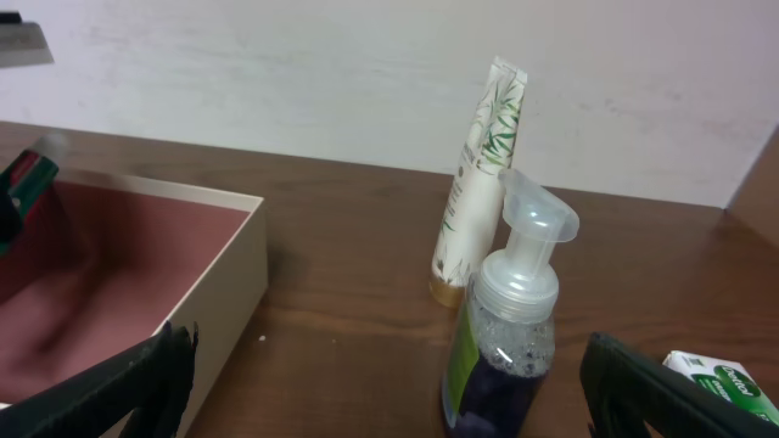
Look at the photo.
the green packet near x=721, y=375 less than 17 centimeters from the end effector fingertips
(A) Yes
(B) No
(B) No
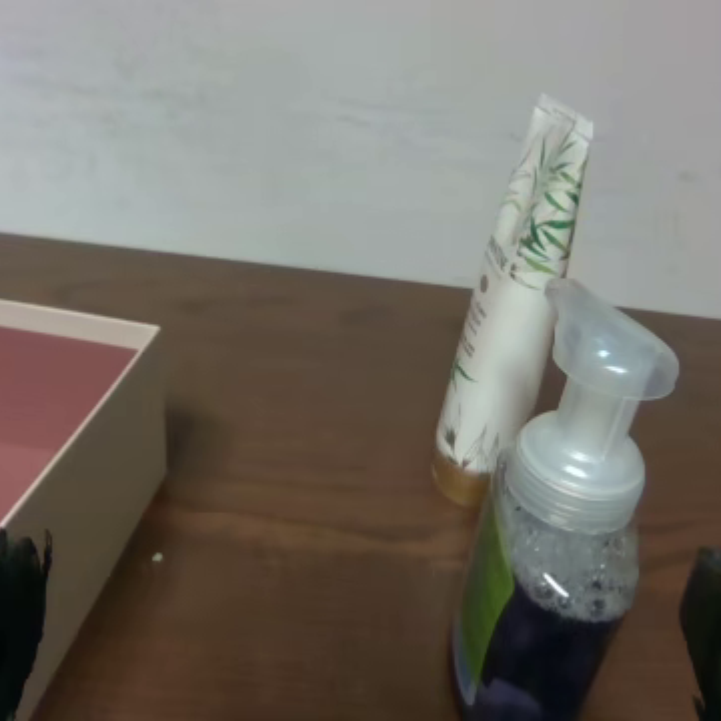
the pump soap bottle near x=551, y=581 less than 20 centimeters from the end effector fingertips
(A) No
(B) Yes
(B) Yes
